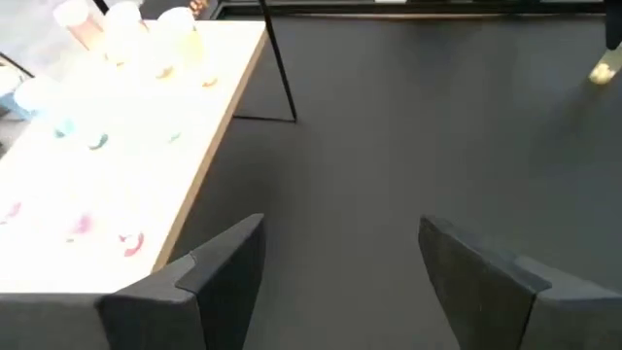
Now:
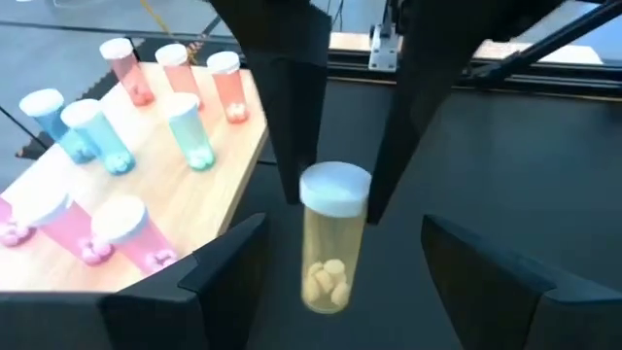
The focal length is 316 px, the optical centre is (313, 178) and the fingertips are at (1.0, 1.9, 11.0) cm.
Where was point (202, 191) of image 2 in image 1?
[170, 162]
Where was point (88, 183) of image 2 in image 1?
[63, 161]
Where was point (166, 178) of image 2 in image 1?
[135, 152]
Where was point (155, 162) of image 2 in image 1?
[126, 136]
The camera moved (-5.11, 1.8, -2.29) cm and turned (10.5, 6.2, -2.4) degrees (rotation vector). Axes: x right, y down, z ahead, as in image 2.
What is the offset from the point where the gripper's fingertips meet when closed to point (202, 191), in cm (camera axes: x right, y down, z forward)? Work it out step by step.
Same point in image 1: (170, 162)
Lens distortion: small
Without the rotation = (170, 162) rotated by (-10.5, -6.2, 2.4) degrees = (125, 214)
Parallax in x = 125 - 202 = -77 px
Pixels from centre = 125 - 313 = -188 px
Depth = (focal length * move right - pixels from centre * move ahead) / parallax = (316 * (-5.11) - (-188) * (-2.29)) / (-77) = (-1614.76 - 430.52) / (-77) = -2045.28 / (-77) = 26.6 cm
Right of the camera = (x - centre x) * depth / focal length = (202 - 313) * 26.6 / 316 = -9.3 cm
Down from the camera = (y - centre y) * depth / focal length = (191 - 178) * 26.6 / 316 = 1.1 cm
Offset = (right, down, depth) - fingertips = (-9.3, 1.1, 26.6) - (1.0, 1.9, 11.0) = (-10.3, -0.8, 15.6) cm
Would closing now pinch that exact spot? no
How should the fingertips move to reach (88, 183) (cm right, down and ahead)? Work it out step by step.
Same point in image 1: (63, 161)
Lens distortion: small
Without the rotation = (63, 161) rotated by (-10.5, -6.2, 2.4) degrees = (1, 208)
Parallax in x = 1 - 88 = -87 px
Pixels from centre = 1 - 313 = -312 px
Depth = (focal length * move right - pixels from centre * move ahead) / parallax = (316 * (-5.11) - (-312) * (-2.29)) / (-87) = (-1614.76 - 714.48) / (-87) = -2329.24 / (-87) = 26.8 cm
Right of the camera ~ -19.4 cm
Down from the camera ~ 0.4 cm
Offset = (right, down, depth) - fingertips = (-19.4, 0.4, 26.8) - (1.0, 1.9, 11.0) = (-20.4, -1.5, 15.8) cm
Would closing now pinch that exact spot? no
